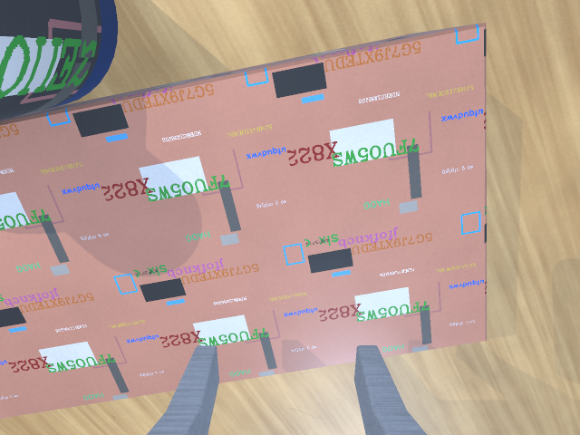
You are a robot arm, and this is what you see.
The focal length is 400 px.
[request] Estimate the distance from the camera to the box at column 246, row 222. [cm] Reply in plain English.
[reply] Roughly 11.8 centimeters from the viewpoint.
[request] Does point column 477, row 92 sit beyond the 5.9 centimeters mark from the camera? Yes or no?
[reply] yes
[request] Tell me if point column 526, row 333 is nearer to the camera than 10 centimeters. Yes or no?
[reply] no
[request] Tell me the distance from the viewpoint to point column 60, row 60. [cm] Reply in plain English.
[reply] Somewhere near 12.0 centimeters.
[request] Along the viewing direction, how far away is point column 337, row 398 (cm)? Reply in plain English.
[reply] It's roughly 22.7 centimeters from the lens.
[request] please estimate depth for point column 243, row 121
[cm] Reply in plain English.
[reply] It's about 10.7 centimeters away.
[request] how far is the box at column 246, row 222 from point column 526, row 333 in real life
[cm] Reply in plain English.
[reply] 17.8 centimeters
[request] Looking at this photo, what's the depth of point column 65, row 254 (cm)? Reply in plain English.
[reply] Depth: 12.1 centimeters.
